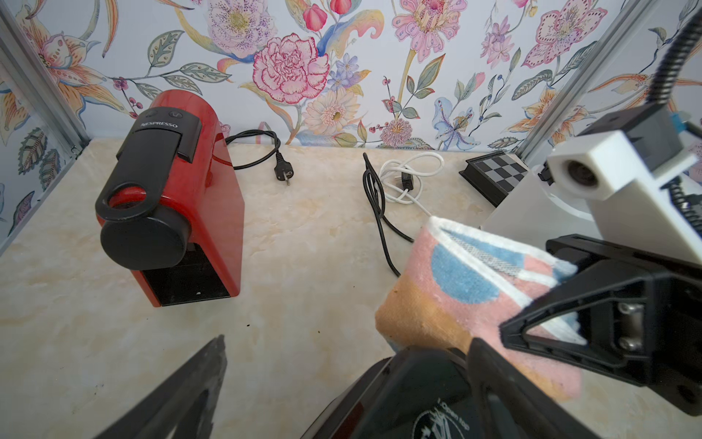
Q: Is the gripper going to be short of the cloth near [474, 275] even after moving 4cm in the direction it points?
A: yes
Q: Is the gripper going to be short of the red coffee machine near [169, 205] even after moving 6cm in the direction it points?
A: yes
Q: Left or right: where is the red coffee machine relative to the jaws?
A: Left, as far as I can tell.
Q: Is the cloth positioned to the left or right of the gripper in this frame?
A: Right, that's it.
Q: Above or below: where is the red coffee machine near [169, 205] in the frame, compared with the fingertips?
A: The red coffee machine near [169, 205] appears above the fingertips in the frame.
